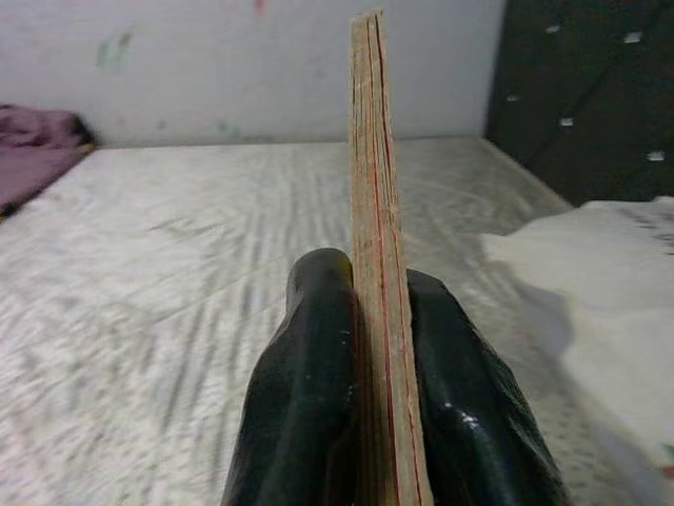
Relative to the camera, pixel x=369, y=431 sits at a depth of 0.068 m.
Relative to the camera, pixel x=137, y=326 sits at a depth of 0.649 m.
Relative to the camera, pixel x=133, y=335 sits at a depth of 0.631 m.
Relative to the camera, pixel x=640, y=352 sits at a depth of 0.438 m.
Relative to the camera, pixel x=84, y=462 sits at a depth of 0.465 m.
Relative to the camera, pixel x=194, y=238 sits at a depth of 0.868 m.
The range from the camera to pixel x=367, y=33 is 0.137 m.
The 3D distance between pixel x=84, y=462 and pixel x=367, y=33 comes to 0.527 m.
